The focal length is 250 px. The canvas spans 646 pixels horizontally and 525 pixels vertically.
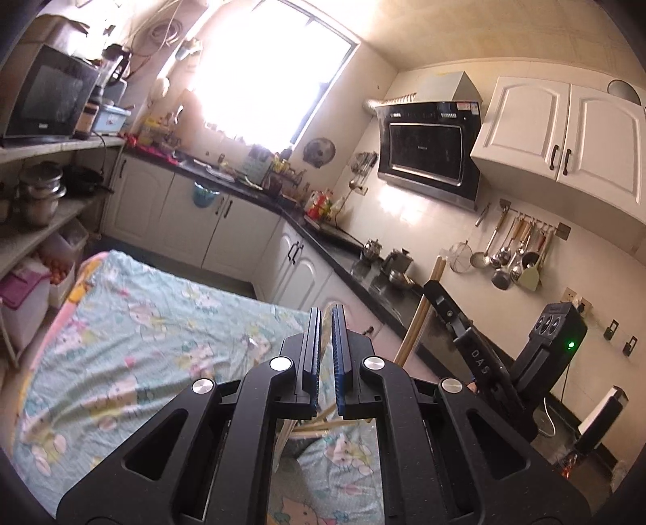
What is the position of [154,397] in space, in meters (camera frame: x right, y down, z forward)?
(-0.271, 0.227, 0.286)

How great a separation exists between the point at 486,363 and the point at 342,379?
125 millimetres

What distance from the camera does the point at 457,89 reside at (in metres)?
1.043

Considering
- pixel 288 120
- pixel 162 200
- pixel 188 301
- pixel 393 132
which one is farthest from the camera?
pixel 288 120

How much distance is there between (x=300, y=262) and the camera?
4.475 ft

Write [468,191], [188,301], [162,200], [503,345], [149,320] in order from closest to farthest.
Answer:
[149,320], [188,301], [503,345], [468,191], [162,200]

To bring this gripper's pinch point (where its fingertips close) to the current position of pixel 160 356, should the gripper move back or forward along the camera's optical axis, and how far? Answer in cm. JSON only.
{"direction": "forward", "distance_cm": 23.9}

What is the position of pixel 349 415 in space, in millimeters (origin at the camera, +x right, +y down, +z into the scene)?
(9, 50, 67)

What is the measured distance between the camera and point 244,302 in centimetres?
71.5

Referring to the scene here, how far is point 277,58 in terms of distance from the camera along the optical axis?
1.736 meters

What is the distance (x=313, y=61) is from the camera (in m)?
1.874

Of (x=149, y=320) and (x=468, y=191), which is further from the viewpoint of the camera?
(x=468, y=191)

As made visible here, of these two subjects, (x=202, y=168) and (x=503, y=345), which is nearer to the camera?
(x=503, y=345)

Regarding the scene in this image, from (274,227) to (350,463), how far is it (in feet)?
5.236

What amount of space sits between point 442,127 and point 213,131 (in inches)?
68.27

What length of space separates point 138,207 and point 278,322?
1.321 metres

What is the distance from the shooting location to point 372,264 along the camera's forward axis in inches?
57.49

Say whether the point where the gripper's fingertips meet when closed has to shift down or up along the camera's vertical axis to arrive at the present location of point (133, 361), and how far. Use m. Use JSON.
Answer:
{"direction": "down", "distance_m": 0.149}

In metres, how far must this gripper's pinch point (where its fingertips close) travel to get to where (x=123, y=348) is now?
0.433

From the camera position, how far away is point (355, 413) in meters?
0.067

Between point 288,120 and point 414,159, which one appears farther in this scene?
point 288,120

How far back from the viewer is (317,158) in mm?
2205

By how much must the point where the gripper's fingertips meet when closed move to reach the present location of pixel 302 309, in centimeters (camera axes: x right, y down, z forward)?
(-9.7, 22.3, 108.1)

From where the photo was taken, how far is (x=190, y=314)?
0.530 m

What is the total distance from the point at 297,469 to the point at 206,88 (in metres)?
2.427

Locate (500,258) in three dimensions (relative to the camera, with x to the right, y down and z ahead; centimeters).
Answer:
(84.3, 0.5, 95.9)

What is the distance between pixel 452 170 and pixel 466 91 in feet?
1.835
